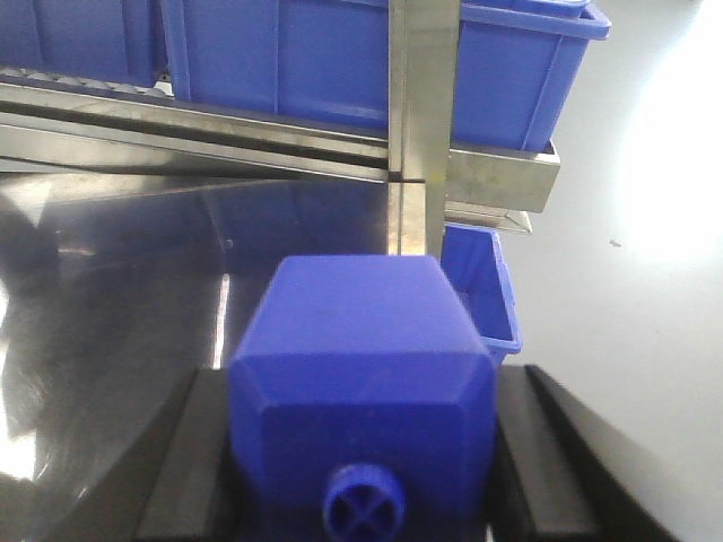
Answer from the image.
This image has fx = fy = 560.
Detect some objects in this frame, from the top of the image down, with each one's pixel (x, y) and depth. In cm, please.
- blue plastic bin: [119, 41], 68.4 cm
- blue plastic bin: [320, 60], 62.9 cm
- metal shelf rack: [432, 180], 64.0 cm
- blue plastic bin: [472, 261], 132.9 cm

